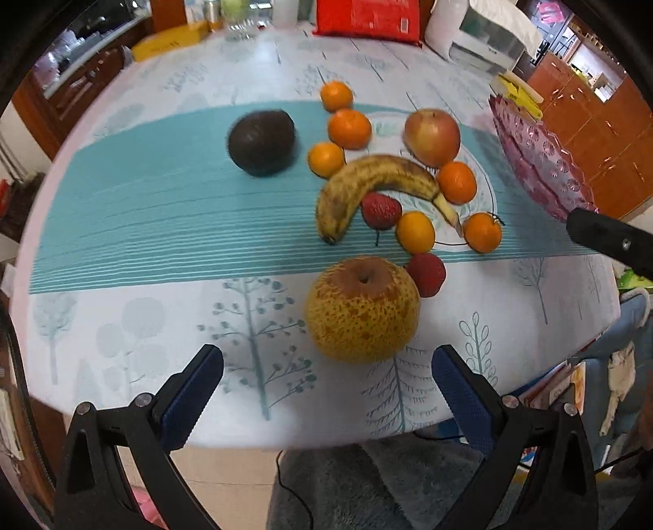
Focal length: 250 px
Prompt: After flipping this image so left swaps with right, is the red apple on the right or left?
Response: Left

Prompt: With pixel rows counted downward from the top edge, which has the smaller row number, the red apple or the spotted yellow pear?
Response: The red apple

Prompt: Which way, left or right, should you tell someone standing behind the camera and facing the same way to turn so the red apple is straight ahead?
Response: Right

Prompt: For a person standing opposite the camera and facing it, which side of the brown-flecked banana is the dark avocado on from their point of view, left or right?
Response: Right

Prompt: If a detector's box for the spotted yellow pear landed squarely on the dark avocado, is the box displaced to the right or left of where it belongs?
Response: Left

